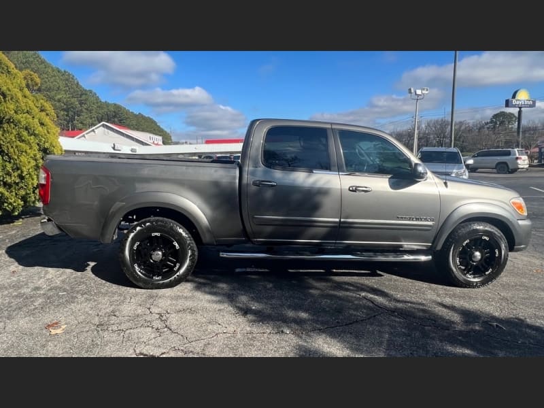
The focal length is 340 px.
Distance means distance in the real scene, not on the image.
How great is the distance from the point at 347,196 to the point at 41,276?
156 inches

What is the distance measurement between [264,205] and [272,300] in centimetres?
107

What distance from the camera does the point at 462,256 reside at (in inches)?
168

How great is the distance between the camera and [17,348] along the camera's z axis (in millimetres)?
2814

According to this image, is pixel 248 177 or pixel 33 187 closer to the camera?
pixel 248 177

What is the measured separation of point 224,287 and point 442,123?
50.1 m

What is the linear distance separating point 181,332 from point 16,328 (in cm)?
150

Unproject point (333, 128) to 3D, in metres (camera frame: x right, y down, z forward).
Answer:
(0.75, -0.92, 4.19)

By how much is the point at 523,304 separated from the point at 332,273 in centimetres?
214

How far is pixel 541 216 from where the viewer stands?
28.9 feet

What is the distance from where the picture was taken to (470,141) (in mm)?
46125

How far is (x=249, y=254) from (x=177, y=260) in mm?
857

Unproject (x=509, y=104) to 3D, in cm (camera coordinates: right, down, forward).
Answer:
(2791, -1170, 4028)

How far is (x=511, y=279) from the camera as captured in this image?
4605mm

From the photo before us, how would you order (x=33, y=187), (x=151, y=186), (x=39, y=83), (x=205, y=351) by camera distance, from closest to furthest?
(x=205, y=351)
(x=151, y=186)
(x=33, y=187)
(x=39, y=83)

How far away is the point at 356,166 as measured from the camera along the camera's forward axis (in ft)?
13.5

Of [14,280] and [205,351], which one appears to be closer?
[205,351]

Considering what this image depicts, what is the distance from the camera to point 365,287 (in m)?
4.21

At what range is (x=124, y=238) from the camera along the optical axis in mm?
3938

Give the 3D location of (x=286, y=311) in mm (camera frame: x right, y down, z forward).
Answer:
(151, 1105, 3537)

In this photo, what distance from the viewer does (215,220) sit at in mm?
3996

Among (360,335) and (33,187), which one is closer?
(360,335)

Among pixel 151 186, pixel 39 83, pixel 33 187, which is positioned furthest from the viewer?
pixel 39 83
